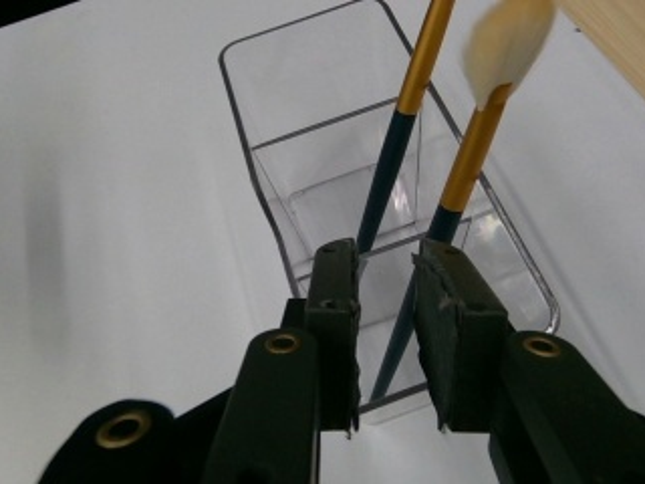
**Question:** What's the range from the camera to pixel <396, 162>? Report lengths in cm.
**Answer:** 14.7 cm or so.

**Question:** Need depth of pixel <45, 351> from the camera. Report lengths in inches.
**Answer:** That's 9.1 in.

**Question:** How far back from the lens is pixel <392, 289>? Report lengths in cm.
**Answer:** Depth: 20.7 cm.

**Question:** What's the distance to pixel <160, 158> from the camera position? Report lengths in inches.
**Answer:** About 10.7 in.

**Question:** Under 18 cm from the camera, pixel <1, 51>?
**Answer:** no

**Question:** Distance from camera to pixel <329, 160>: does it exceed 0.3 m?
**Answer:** no

